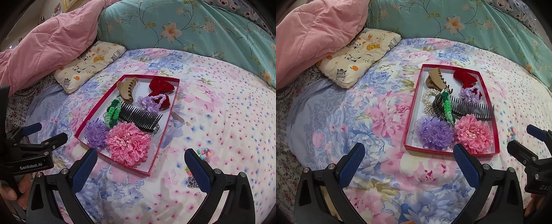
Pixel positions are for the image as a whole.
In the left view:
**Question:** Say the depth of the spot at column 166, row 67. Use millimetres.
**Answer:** 405 mm

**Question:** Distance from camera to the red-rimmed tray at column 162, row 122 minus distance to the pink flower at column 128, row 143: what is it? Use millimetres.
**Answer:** 54 mm

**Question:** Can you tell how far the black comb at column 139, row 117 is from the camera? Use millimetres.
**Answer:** 243 mm

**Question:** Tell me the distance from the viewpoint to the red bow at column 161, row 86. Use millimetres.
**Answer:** 313 mm

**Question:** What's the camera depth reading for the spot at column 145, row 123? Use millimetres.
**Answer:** 225 mm

